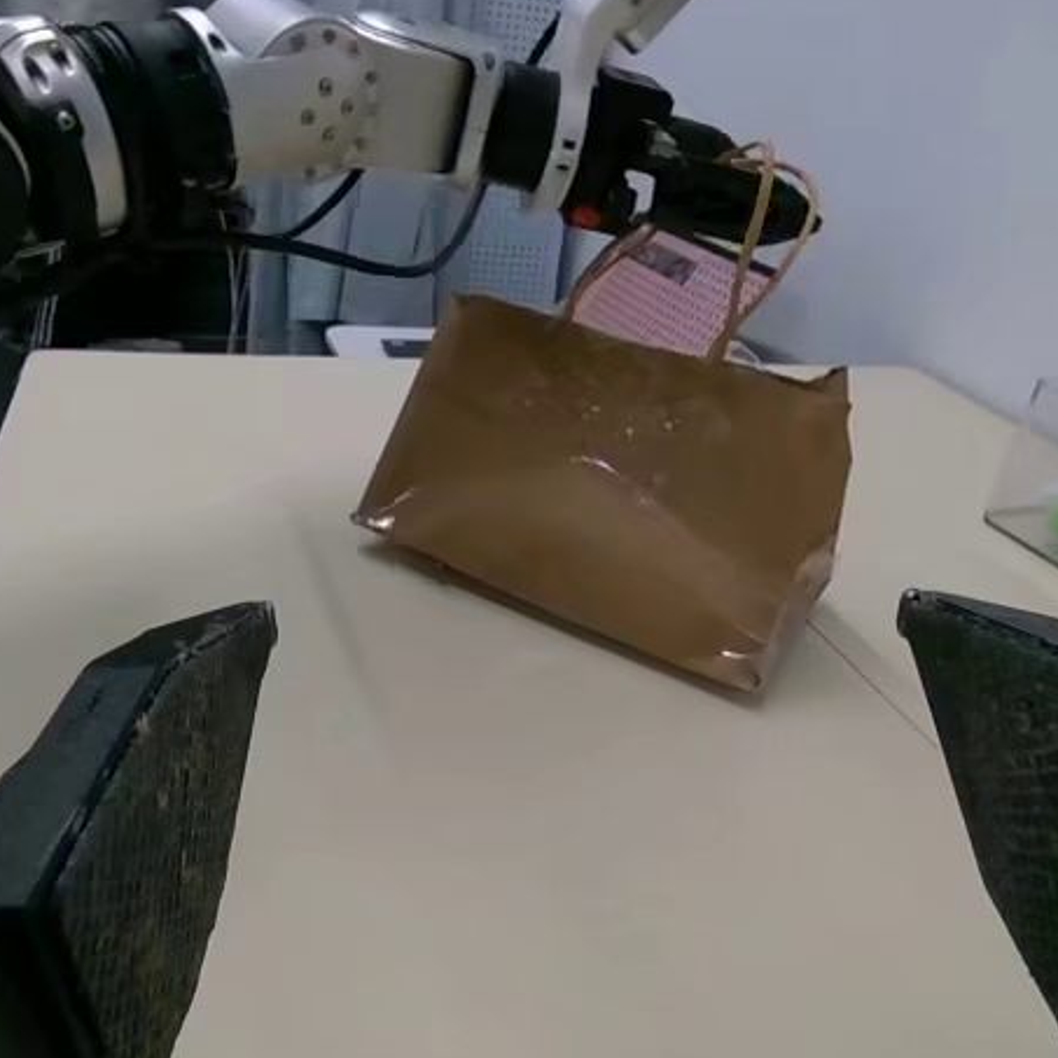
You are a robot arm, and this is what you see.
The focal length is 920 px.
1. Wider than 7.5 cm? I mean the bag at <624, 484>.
yep
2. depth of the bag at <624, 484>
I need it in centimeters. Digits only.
39.2
